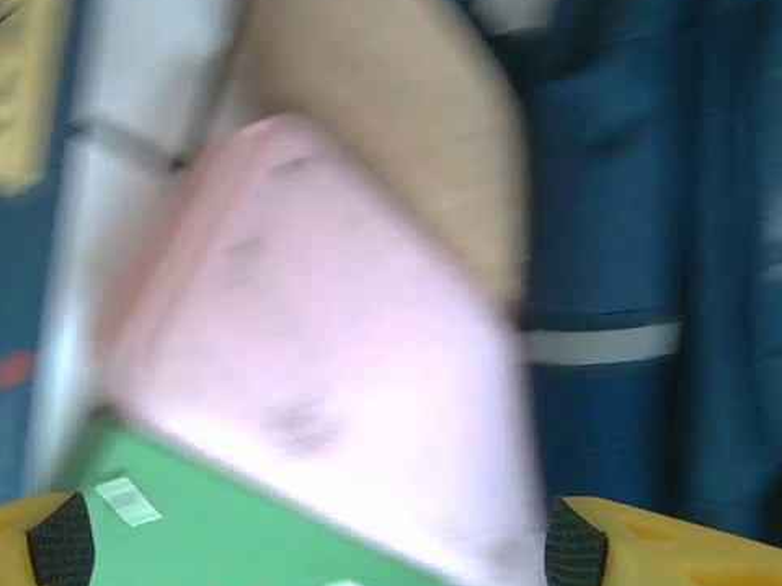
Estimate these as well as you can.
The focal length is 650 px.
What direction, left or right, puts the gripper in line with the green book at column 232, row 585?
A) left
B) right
A)
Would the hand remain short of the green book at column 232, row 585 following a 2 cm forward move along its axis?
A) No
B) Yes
B)
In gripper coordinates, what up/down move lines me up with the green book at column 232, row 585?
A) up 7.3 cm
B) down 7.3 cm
B)
